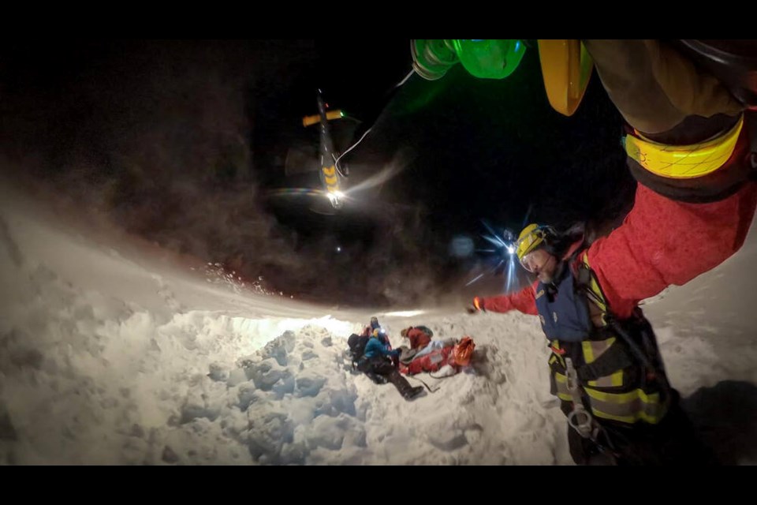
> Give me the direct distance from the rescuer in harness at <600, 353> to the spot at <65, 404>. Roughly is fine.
About 2.1 m
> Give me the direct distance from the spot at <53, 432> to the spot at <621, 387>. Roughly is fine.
About 2.1 m
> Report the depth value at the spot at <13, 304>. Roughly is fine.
About 1.6 m
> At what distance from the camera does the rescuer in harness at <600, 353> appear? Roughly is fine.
About 1.5 m
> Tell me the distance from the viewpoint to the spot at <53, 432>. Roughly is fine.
About 1.4 m
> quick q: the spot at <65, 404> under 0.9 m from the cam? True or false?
False
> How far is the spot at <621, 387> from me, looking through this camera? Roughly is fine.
About 1.4 m
